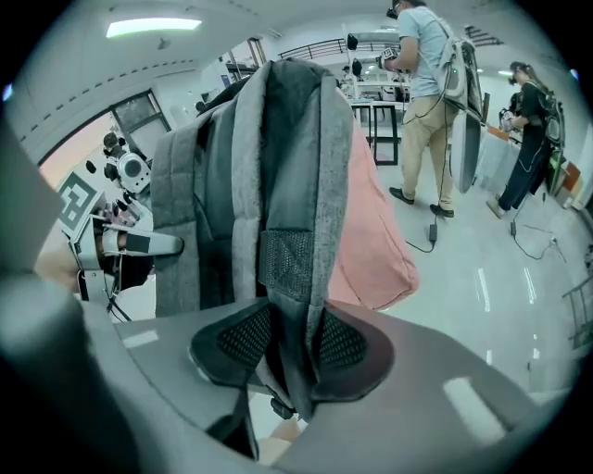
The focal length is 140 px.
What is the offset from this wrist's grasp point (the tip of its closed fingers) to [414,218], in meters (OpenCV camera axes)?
(0.984, -0.144, 0.855)

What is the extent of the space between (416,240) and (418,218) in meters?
0.23

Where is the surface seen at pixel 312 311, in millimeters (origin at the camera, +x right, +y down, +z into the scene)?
(10, 52, 81)

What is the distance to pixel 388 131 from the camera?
1.93 metres

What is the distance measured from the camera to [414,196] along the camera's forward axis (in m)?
1.06

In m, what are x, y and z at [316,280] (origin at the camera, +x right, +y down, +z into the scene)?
(0.011, 0.031, 0.080)

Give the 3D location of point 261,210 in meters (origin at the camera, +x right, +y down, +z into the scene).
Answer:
(-0.027, -0.014, 0.102)

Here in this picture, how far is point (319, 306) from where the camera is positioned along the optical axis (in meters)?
0.08

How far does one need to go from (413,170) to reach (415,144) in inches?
9.24

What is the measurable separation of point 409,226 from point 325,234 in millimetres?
1218

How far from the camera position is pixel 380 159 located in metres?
1.54

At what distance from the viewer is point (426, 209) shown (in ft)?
3.19

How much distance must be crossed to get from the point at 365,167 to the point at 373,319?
40.2 cm

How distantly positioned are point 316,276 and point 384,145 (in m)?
2.62

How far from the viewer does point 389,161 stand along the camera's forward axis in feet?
4.80

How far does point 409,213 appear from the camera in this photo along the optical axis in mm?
1004

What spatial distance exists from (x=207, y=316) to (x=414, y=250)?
115.1 centimetres

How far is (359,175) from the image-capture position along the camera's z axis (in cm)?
36.0

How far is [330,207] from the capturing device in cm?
7.8
